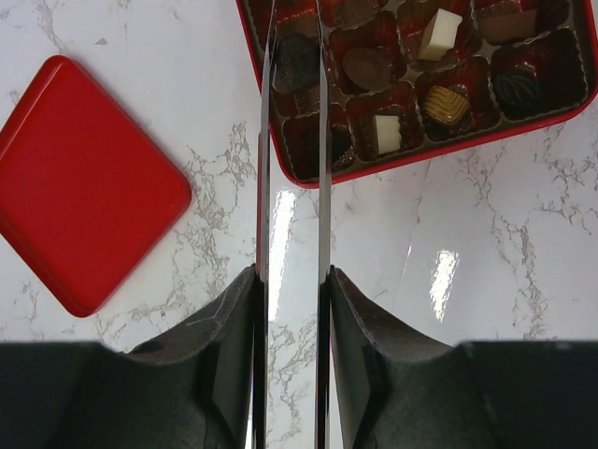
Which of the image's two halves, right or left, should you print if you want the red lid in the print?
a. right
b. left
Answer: b
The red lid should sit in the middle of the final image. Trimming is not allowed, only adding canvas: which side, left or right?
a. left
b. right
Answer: a
